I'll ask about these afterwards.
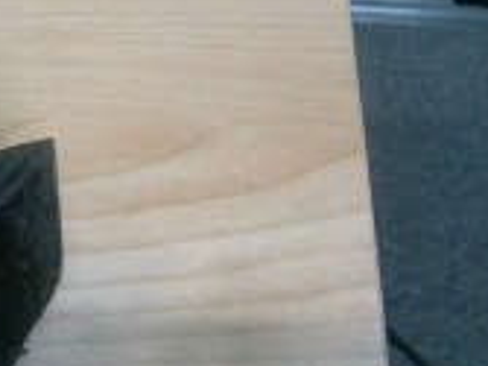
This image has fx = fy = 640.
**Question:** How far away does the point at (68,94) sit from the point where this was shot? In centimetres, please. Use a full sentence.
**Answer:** The z-distance from the camera to the point at (68,94) is 18cm.

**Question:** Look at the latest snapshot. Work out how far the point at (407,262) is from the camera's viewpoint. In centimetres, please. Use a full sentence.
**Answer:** The point at (407,262) has a depth from the camera of 87cm.

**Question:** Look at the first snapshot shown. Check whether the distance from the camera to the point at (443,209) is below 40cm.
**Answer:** No

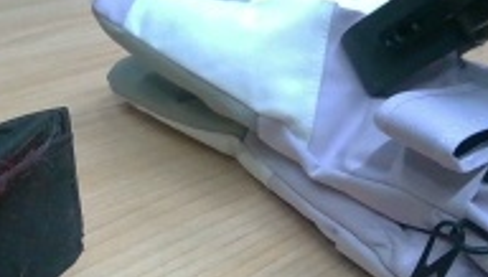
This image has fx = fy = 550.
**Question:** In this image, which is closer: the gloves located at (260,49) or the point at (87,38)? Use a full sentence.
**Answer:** The gloves located at (260,49) and the point at (87,38) differ in depth, and the closer of them is the gloves located at (260,49).

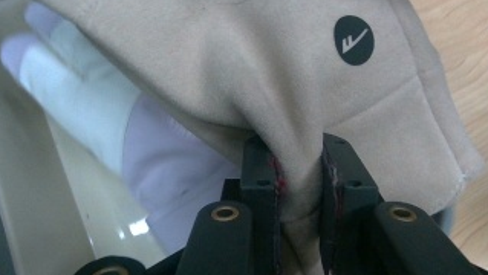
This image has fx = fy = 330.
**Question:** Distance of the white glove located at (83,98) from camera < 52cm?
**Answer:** Yes

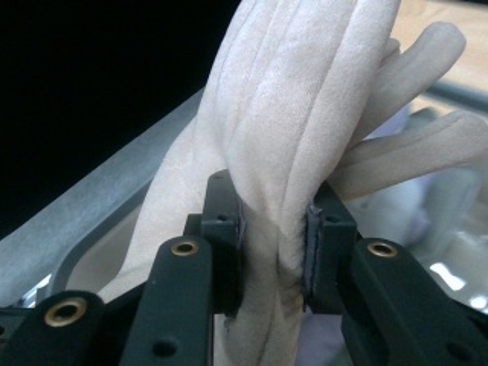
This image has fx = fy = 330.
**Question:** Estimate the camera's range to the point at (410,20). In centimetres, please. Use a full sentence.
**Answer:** In camera coordinates, the point at (410,20) has a depth of 36cm.

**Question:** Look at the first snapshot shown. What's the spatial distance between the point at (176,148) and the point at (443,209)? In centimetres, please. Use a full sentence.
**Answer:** The vector from the point at (176,148) to the point at (443,209) has a length of 82cm.

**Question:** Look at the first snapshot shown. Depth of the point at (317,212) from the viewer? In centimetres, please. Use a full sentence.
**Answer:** The range from the camera to the point at (317,212) is 15cm.

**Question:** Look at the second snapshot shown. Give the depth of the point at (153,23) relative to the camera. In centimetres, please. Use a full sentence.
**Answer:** The range from the camera to the point at (153,23) is 23cm.

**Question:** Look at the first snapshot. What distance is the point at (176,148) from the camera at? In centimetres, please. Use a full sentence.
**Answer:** Measured from the camera, the point at (176,148) is 17cm away.

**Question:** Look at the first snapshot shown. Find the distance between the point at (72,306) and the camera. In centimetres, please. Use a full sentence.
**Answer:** The distance between the lens and the point at (72,306) is 14cm.

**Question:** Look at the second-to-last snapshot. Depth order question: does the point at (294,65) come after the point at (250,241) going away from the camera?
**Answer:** Yes

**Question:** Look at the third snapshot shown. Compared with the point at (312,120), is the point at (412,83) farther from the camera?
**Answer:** Yes

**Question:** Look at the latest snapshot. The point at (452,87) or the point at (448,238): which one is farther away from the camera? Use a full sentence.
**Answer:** Given the point at (452,87) and the point at (448,238), the farther one from the lens is the point at (448,238).

